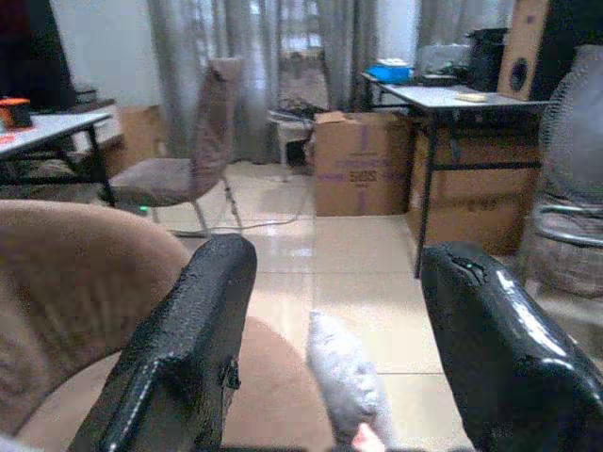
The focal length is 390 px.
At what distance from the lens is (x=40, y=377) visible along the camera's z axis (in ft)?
2.25

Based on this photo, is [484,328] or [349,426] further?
[349,426]

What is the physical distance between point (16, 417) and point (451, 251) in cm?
82.4

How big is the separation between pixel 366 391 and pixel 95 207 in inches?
24.78

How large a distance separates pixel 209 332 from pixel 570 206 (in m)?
1.39

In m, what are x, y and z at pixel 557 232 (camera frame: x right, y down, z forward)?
(0.674, 0.020, 1.022)

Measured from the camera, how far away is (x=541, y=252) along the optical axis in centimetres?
101.1

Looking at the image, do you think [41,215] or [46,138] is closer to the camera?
[41,215]

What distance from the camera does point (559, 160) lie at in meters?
1.03

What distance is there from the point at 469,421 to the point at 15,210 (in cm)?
84.5

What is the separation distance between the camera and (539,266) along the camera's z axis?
102.0 centimetres

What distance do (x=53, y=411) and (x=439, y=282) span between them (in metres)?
0.80

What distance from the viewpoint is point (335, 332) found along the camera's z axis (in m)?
0.79

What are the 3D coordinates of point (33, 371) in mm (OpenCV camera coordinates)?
(-479, 260, 680)

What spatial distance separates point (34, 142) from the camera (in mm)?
1039

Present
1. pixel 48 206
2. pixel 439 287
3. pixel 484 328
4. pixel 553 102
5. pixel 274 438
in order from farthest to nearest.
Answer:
1. pixel 553 102
2. pixel 48 206
3. pixel 274 438
4. pixel 439 287
5. pixel 484 328

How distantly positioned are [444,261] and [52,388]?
0.85 meters

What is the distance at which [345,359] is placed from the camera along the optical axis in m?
0.72

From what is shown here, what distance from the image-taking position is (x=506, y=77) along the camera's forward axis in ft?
4.68

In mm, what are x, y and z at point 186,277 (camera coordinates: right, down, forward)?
(-24, 11, 78)

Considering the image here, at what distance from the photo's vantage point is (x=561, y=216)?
3.720 ft

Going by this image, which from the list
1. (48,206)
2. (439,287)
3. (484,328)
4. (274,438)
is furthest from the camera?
(48,206)

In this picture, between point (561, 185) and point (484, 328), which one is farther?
point (561, 185)
